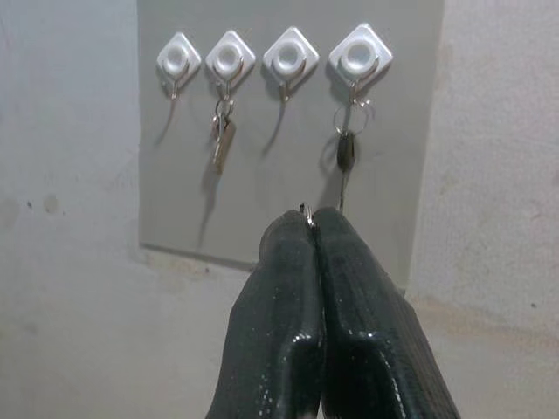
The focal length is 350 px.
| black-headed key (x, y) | x=346, y=153 |
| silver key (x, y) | x=222, y=142 |
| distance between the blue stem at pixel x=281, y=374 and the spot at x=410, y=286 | Not in view |
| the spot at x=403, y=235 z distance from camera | 12.1 inches |
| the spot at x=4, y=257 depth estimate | 19.5 inches |
